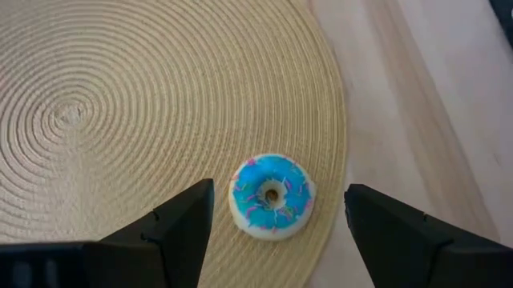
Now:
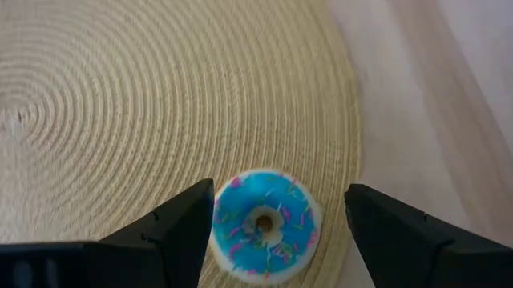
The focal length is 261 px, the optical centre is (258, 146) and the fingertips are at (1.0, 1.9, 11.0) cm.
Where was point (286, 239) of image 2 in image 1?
[289, 204]
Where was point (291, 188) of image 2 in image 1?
[292, 167]
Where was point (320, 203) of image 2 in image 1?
[314, 181]
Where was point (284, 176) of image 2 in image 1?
[287, 159]
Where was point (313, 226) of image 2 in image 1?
[309, 195]
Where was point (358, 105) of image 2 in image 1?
[345, 107]
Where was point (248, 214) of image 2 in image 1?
[260, 186]
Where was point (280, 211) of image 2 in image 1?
[284, 183]
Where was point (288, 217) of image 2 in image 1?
[290, 187]
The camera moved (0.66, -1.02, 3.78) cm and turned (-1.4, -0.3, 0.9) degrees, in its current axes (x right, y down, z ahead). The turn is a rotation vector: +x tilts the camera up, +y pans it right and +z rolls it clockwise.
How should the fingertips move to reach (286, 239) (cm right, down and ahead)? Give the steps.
In image 1: (289, 204)
Lens distortion: small
Without the rotation = (289, 204) rotated by (1.4, 0.3, -0.9) degrees = (291, 197)
Parallax in y = 197 - 239 = -42 px
Pixels from centre = 197 - 146 = 51 px
Depth = (focal length * move down - pixels from centre * move ahead) / parallax = (261 * (-1.02) - 51 * 3.78) / (-42) = (-266.22 - 192.78) / (-42) = -459 / (-42) = 10.9 cm
Right of the camera = (x - centre x) * depth / focal length = (286 - 258) * 10.9 / 261 = 1.2 cm
Down from the camera = (y - centre y) * depth / focal length = (239 - 146) * 10.9 / 261 = 3.9 cm
From the fingertips = (right, down, depth) - fingertips = (1.2, 3.9, 10.9) - (1.0, 1.9, 11.0) = (0.2, 2.0, -0.1) cm
Between the fingers? no
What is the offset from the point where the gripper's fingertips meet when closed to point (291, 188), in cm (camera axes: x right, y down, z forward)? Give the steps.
In image 1: (292, 167)
Lens distortion: small
Without the rotation = (292, 167) rotated by (1.4, 0.3, -0.9) degrees = (294, 160)
Parallax in y = 160 - 188 = -28 px
Pixels from centre = 160 - 146 = 14 px
Depth = (focal length * move down - pixels from centre * move ahead) / parallax = (261 * (-1.02) - 14 * 3.78) / (-28) = (-266.22 - 52.92) / (-28) = -319.14 / (-28) = 11.4 cm
Right of the camera = (x - centre x) * depth / focal length = (291 - 258) * 11.4 / 261 = 1.4 cm
Down from the camera = (y - centre y) * depth / focal length = (188 - 146) * 11.4 / 261 = 1.8 cm
From the fingertips = (right, down, depth) - fingertips = (1.4, 1.8, 11.4) - (1.0, 1.9, 11.0) = (0.4, -0.1, 0.4) cm
Between the fingers? yes
